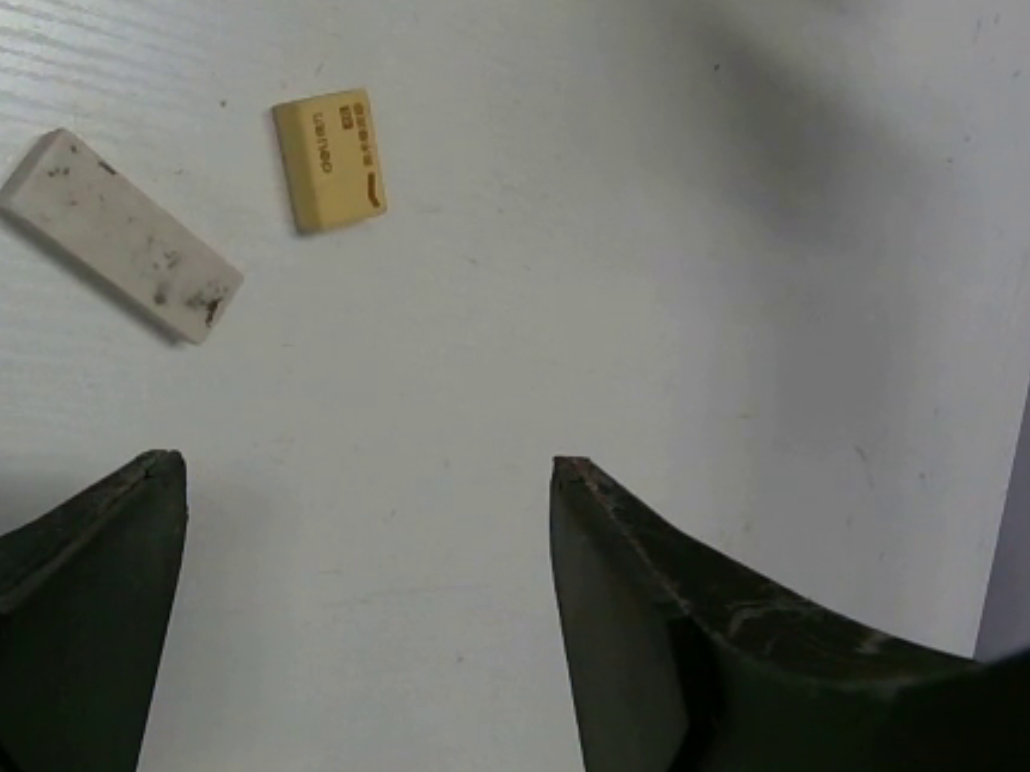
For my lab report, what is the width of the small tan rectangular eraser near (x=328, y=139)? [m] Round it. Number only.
0.02

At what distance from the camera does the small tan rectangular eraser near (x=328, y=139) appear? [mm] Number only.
232

